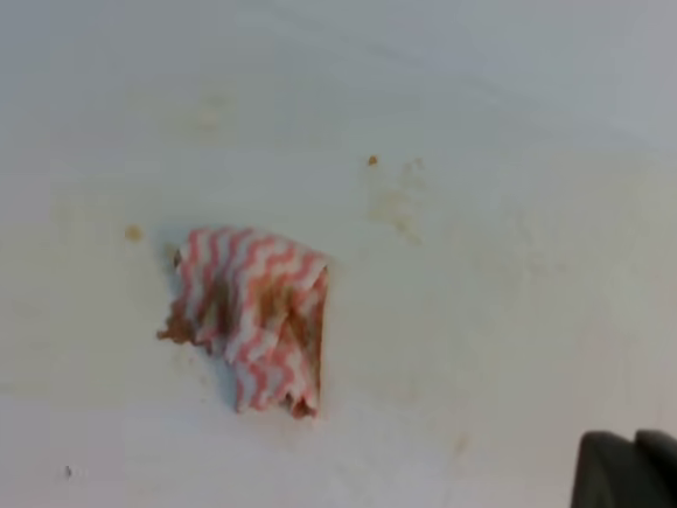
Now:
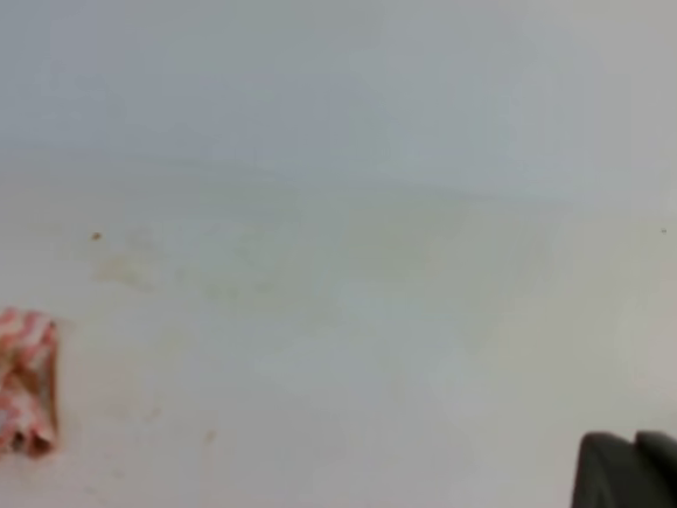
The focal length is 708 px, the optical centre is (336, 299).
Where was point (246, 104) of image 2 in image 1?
[564, 28]
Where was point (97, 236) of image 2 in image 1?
[372, 161]
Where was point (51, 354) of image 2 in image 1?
[321, 300]
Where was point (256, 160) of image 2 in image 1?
[552, 91]
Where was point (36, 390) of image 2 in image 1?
[304, 341]
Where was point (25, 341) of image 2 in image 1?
[300, 284]
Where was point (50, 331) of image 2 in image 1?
[323, 275]
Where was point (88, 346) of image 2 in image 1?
[353, 297]
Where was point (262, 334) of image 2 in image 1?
[527, 325]
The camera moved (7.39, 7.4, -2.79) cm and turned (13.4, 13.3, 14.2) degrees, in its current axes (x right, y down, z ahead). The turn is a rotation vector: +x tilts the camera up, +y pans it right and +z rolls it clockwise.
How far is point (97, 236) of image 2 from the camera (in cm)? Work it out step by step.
Match in image 1: (372, 161)
Lens distortion: small
Without the rotation = (372, 161) rotated by (-13.4, -13.3, -14.2) degrees = (193, 342)
Parallax in y = 342 − 236 = 106 px
Pixels from centre = 342 − 299 = 43 px
Depth = (focal length × move down − pixels from centre × move ahead) ÷ parallax = (708 × 7.4 − 43 × (-2.79)) ÷ 106 = (5239.2 − (-119.97)) ÷ 106 = 5359.17 ÷ 106 = 50.6 cm
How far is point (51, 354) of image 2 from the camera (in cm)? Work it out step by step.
Match in image 1: (321, 300)
Lens distortion: small
Without the rotation = (321, 300) rotated by (-13.4, -13.3, -14.2) degrees = (173, 496)
Parallax in y = 496 − 354 = 142 px
Pixels from centre = 496 − 299 = 197 px
Depth = (focal length × move down − pixels from centre × move ahead) ÷ parallax = (708 × 7.4 − 197 × (-2.79)) ÷ 142 = (5239.2 − (-549.63)) ÷ 142 = 5788.83 ÷ 142 = 40.8 cm
